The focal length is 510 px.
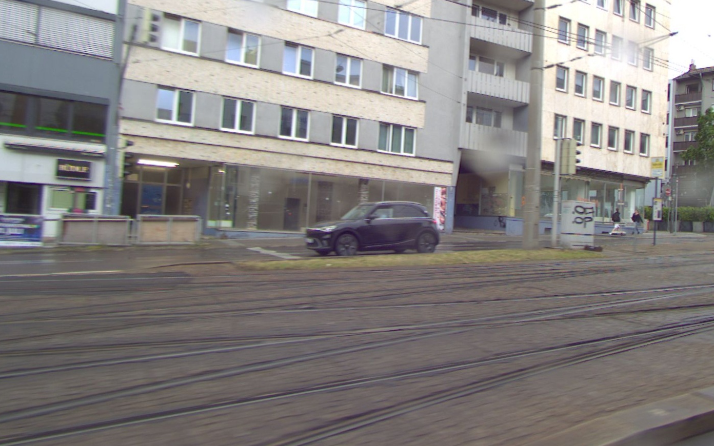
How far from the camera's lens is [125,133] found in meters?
19.9

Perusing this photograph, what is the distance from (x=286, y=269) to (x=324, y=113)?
46.4ft

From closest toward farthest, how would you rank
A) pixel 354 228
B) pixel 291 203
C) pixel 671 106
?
pixel 354 228 → pixel 291 203 → pixel 671 106

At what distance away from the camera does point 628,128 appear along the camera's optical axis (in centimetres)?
3103

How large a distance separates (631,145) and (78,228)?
30443 mm

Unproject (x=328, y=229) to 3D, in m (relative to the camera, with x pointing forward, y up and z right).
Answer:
(14.27, -0.17, -0.78)

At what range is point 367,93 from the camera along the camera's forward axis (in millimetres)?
23937

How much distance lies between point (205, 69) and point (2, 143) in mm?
7278

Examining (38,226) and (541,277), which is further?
(38,226)

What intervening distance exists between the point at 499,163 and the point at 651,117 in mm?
12619

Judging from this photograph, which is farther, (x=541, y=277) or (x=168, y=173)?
(x=168, y=173)

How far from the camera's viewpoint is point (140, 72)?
1990cm

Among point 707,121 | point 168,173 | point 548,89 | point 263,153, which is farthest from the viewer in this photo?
point 707,121

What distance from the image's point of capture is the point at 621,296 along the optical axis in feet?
24.1

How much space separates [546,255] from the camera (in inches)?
506

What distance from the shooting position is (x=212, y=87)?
68.9ft

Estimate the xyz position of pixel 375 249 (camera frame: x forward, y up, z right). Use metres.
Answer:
(13.29, -0.66, 0.51)

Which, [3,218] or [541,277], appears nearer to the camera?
[541,277]

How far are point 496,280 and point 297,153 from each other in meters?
15.3

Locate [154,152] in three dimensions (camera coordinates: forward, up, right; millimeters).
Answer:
(21856, 2859, -8383)

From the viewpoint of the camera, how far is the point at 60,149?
19110 mm

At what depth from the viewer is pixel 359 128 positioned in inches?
938

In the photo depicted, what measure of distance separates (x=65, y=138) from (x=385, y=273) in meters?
15.1
